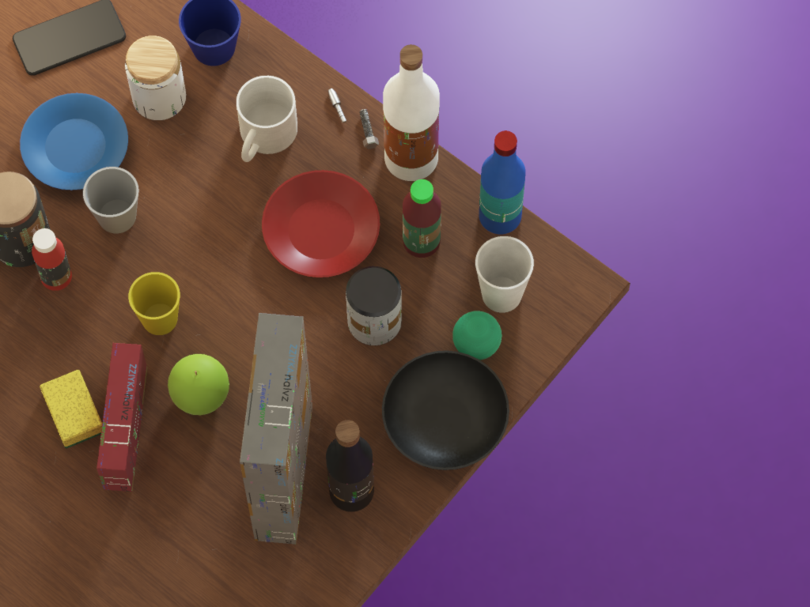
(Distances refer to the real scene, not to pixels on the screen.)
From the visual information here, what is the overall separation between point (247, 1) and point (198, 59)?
0.970 meters

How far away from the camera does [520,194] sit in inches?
134.83

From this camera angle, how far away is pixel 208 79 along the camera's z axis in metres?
3.613

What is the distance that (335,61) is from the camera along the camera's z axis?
4522 millimetres

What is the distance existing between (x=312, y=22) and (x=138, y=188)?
1166 mm

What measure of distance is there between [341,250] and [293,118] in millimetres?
197

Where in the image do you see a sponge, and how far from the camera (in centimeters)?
[72, 409], 338.3 centimeters

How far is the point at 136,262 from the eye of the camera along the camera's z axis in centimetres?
350.2

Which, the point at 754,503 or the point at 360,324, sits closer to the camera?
the point at 360,324

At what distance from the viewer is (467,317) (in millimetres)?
3404

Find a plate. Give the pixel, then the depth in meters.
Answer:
(73, 140), 3.571 meters

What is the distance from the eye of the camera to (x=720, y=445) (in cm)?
423.5

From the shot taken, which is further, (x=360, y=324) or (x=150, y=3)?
(x=150, y=3)

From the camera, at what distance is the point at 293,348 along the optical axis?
3.110 m

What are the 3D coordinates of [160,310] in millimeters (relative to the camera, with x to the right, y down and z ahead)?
(-336, 9, 3469)

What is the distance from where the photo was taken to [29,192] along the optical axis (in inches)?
133.30

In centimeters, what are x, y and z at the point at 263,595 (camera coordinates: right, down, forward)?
(-18.7, 38.4, 331.4)

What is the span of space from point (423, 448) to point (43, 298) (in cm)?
57.0
